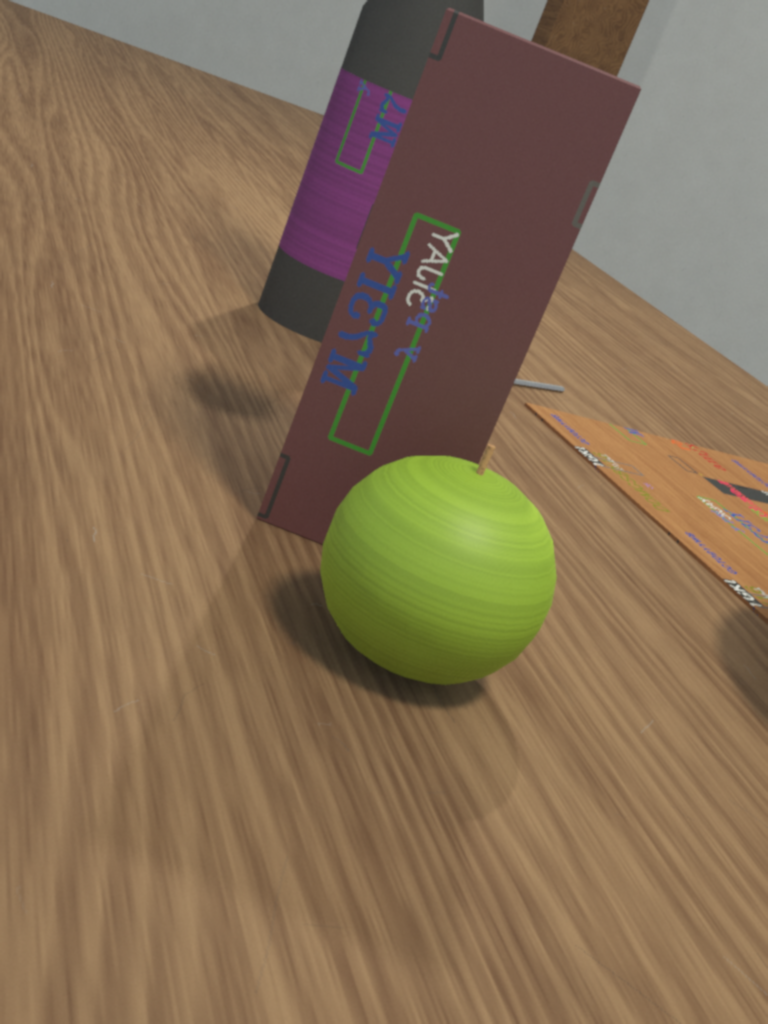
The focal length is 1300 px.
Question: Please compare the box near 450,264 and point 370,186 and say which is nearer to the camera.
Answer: The box near 450,264

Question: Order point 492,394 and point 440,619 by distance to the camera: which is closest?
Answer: Point 440,619

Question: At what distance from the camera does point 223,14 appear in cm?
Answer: Around 408.2 centimeters

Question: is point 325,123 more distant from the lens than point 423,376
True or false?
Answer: True

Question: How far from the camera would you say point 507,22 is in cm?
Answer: Around 352.5 centimeters

